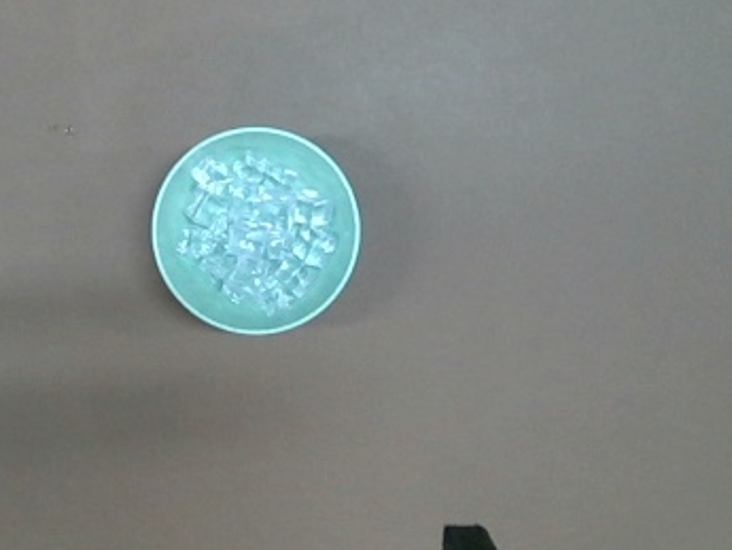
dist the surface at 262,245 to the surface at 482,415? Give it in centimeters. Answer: 20
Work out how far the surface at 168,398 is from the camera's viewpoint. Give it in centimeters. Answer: 59
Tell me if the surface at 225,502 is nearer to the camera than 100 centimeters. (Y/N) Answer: Y.
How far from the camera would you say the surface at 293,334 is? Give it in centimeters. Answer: 59
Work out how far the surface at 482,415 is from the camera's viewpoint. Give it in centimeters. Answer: 61
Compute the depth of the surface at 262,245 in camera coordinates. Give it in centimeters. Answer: 55
